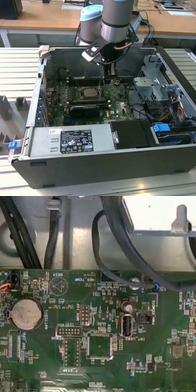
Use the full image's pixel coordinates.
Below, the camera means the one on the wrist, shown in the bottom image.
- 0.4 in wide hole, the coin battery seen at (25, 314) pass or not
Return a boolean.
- false
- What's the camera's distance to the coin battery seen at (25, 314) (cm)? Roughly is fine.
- The camera sees the coin battery seen at (25, 314) at a depth of 21 cm.
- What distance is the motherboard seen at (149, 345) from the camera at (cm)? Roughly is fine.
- The motherboard seen at (149, 345) is at a depth of 21 cm.
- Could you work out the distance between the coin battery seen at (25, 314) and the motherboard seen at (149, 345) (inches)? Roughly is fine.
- Measured point to point, the coin battery seen at (25, 314) and the motherboard seen at (149, 345) are 3 in apart.
